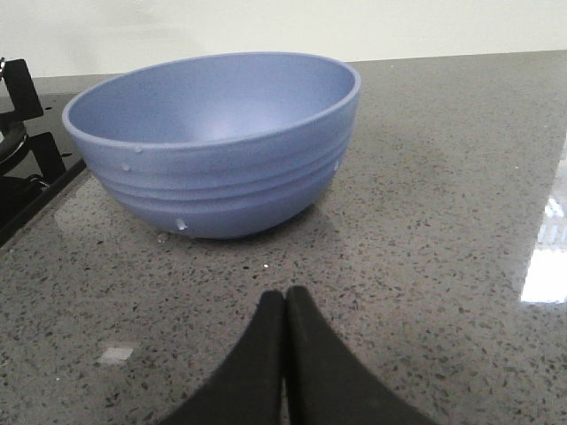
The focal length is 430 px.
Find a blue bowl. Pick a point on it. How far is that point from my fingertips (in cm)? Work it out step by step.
Where the fingertips would meet: pixel (289, 321), depth ≈ 11.7 cm
Blue bowl: pixel (213, 142), depth ≈ 16.7 cm
Forward = object depth - fingertip depth = 16.7 - 11.7 = 5.0 cm
Right of the fingertips ≈ -2.9 cm
Down from the fingertips ≈ -5.5 cm
Total distance = sqrt(forward^2 + right^2 + down^2) = sqrt(5.0^2 + (-2.9)^2 + (-5.5)^2) = 8.0 cm
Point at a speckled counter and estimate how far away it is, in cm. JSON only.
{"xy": [425, 222], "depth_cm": 23.7}
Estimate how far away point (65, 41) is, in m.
0.551
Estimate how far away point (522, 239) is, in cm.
21.9
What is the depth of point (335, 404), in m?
0.065
